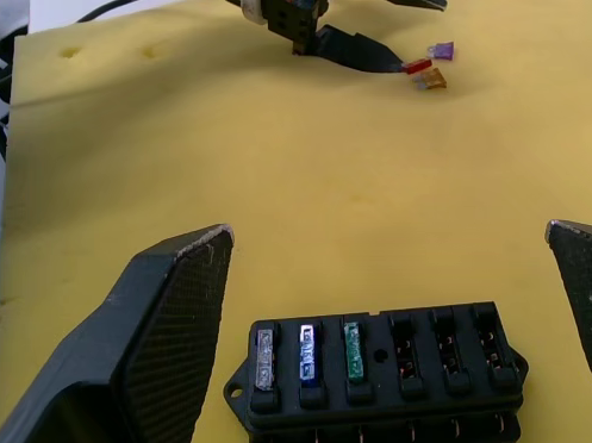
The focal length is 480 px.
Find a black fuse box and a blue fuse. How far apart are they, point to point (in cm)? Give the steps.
Black fuse box: at (355, 387), depth ≈ 15.8 cm
Blue fuse: at (307, 342), depth ≈ 16.6 cm
Gap in the image plane ≈ 2.1 cm
Depth gap = 16.6 - 15.8 = 0.8 cm
Distance = √(gap in the image plane² + depth gap²) = √(2.1² + 0.8²) = 2.2 cm
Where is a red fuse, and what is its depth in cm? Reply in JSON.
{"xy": [411, 68], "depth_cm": 32.8}
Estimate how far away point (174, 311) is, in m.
0.071
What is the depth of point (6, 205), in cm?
27.0
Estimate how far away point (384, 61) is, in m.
0.341
